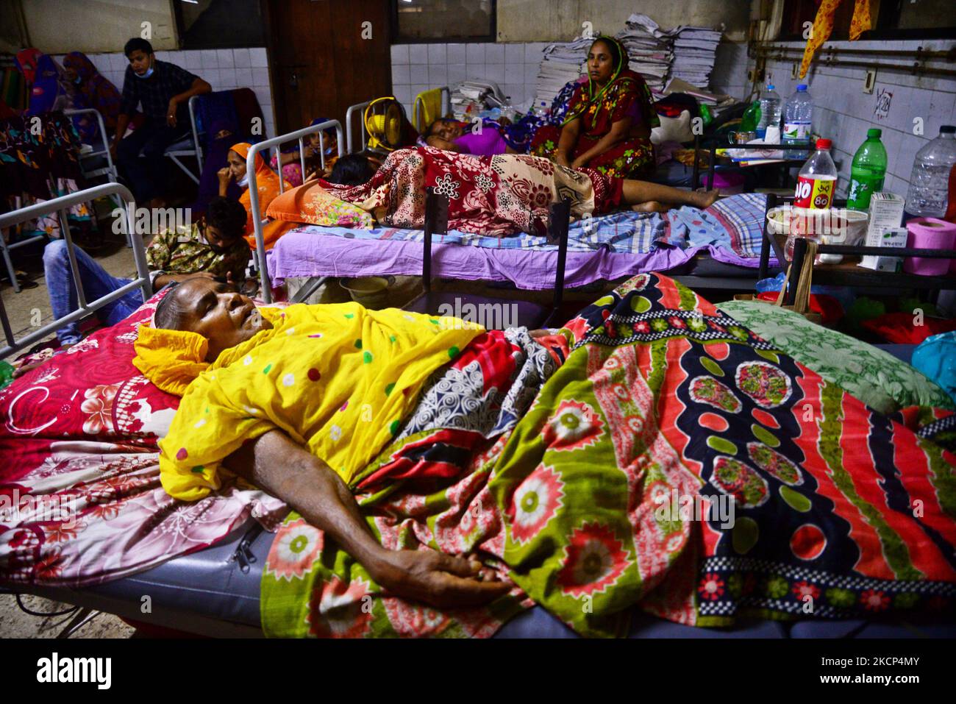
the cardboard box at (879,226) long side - 0.2 m
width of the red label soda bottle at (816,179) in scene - 0.1 m
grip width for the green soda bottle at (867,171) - 0.1 m
